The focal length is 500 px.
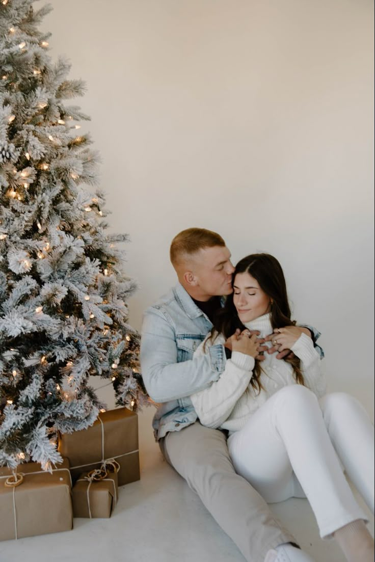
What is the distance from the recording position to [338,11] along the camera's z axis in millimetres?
2850

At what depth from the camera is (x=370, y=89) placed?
9.70 ft

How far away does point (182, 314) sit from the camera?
1857 millimetres

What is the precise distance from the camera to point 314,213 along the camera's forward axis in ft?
9.11

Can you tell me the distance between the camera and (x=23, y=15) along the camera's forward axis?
1.63 m

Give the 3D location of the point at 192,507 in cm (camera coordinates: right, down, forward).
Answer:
(2, 75, 167)

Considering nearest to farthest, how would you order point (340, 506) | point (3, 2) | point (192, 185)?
point (340, 506), point (3, 2), point (192, 185)

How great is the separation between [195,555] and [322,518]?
475mm

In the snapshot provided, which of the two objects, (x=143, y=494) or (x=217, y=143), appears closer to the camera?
(x=143, y=494)

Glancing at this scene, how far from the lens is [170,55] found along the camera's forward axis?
2.54 metres

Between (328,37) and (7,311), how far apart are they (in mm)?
2370

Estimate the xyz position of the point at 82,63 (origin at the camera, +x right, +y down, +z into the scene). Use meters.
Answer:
(-0.50, -1.04, 2.39)

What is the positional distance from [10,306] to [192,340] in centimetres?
65

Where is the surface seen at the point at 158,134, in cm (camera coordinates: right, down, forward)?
(-15, -74, 253)

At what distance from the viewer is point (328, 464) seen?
1168mm

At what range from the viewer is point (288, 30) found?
2.74 meters

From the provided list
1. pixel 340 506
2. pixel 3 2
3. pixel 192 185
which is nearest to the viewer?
pixel 340 506

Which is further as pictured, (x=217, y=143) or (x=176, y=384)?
(x=217, y=143)

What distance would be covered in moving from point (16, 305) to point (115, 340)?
0.36 meters

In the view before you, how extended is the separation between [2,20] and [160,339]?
116cm

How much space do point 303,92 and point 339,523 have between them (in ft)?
7.62

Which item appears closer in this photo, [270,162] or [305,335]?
[305,335]

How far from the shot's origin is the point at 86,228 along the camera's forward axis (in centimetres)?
174
